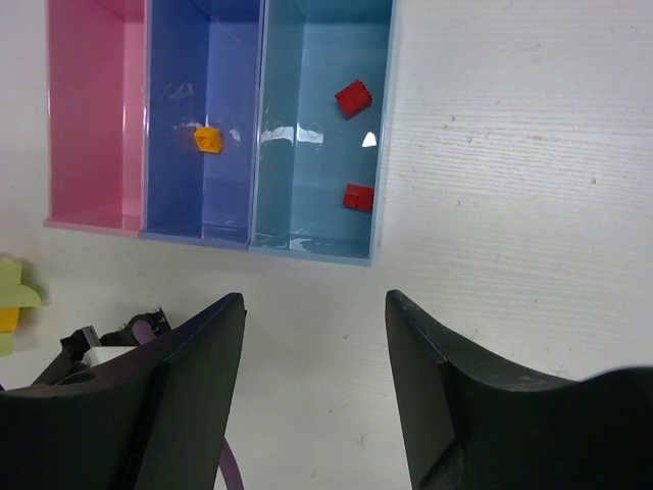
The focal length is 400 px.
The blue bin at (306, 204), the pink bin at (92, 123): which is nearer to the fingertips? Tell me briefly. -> It's the blue bin that's closer.
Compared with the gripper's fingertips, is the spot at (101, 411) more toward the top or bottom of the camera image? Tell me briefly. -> The spot at (101, 411) is closer to the bottom edge than the gripper's fingertips.
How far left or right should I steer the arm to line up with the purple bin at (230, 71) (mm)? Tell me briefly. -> 68 mm to the left to line up with the purple bin at (230, 71).
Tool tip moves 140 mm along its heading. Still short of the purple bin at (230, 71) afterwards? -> yes
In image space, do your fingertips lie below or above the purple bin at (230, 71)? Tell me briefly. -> In the photo, the fingertips are below the purple bin at (230, 71).
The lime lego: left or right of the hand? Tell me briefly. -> I'd say left.
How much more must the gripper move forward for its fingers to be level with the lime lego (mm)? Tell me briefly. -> Close to 109 mm.
